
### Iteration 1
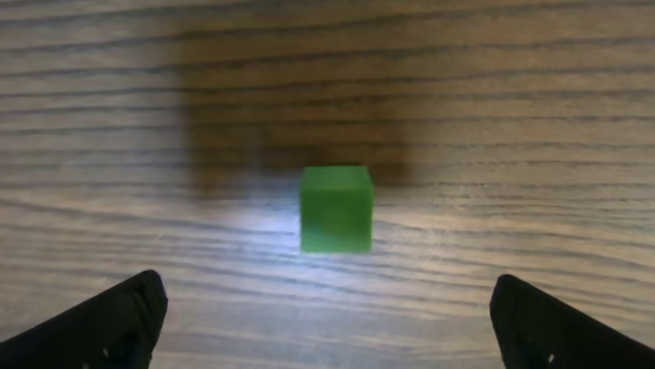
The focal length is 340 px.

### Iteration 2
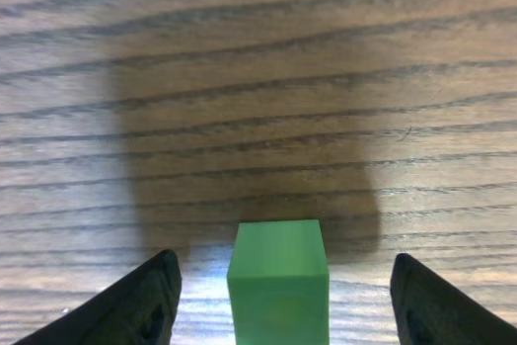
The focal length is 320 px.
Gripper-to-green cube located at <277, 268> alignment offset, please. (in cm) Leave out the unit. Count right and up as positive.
-0.2, 1.2

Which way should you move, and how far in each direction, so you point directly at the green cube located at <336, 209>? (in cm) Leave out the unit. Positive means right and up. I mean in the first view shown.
0.3, 1.1

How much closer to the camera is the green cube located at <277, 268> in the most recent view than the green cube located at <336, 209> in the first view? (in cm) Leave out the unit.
3.5

